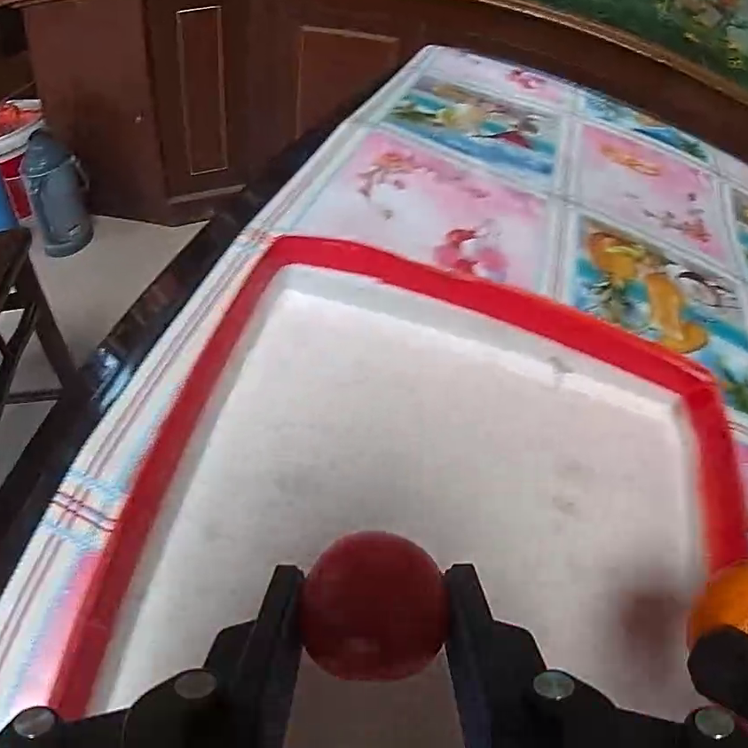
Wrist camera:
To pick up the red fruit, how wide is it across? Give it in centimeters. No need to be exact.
To grasp the red fruit, the gripper must open about 3 cm.

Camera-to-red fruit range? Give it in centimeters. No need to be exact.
The z-distance from the camera to the red fruit is 10 cm.

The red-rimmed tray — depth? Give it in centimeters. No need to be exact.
The red-rimmed tray appears at a camera distance of 20 cm.

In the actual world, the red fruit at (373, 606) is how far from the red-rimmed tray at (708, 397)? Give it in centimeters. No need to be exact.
A string stretched from the red fruit to the red-rimmed tray would measure 18 cm.

